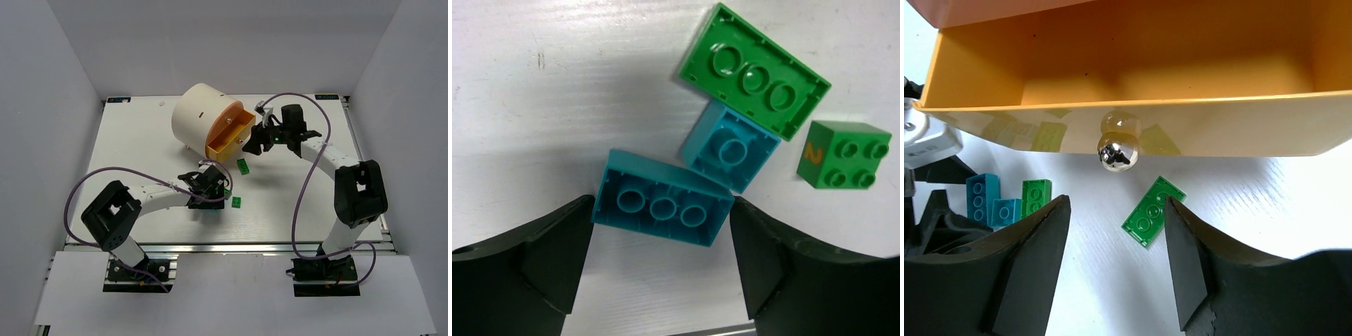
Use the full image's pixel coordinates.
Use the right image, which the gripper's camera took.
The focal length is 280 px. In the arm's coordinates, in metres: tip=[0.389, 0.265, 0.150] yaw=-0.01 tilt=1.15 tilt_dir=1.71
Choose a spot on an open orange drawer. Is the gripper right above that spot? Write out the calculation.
Open orange drawer: at (1240, 126)
Going straight down, the gripper lands at: (1160, 218)
Offset right in the picture ≈ 0.065 m
Offset up in the picture ≈ 0.031 m
Picture right, in the arm's axes = (cos(yaw), sin(yaw)) = (cos(-0.01), sin(-0.01)) = (1.000, -0.010)
Picture up, in the arm's axes = (-sin(yaw), cos(yaw)) = (0.010, 1.000)
Move = offset right · picture right + offset up · picture up = 0.065 · (1.000, -0.010) + 0.031 · (0.010, 1.000) = (0.065, 0.030) m
New position = tip + move = (0.389, 0.265) + (0.065, 0.030) = (0.454, 0.295) m
Length of the move = √(0.065² + 0.030²) = 0.072 m
Lined up (within 0.02 m)? 0.072 ≥ 0.02, so no
